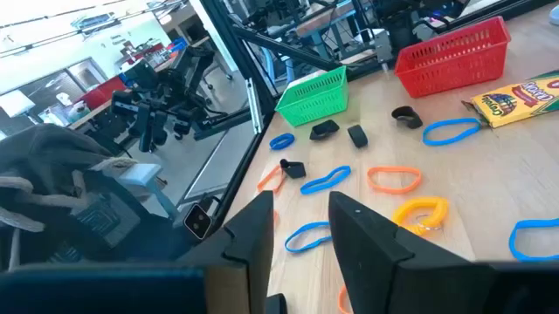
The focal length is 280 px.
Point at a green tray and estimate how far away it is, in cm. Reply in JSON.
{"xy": [315, 98], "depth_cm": 56.6}
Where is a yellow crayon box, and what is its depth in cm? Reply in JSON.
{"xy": [517, 101], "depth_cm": 34.3}
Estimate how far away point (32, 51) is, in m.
3.161
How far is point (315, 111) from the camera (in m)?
0.585
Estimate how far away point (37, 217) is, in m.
1.091
